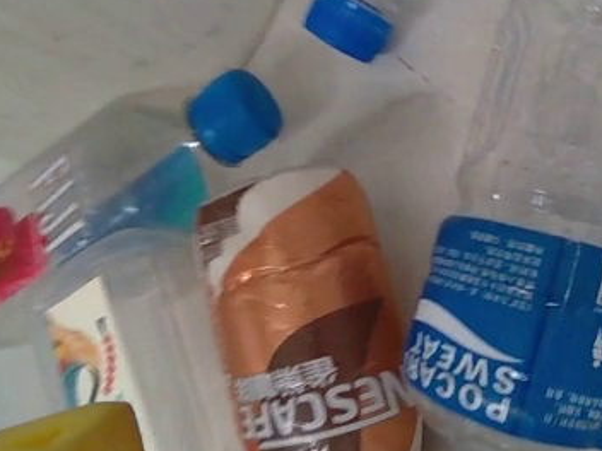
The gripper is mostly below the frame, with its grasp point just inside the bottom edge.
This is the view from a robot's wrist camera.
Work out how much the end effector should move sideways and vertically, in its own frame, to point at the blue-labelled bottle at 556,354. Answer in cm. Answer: The gripper should go 3.5 cm to the right and 3.0 cm down.
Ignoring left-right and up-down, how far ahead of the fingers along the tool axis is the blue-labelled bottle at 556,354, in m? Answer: 0.052 m or so.
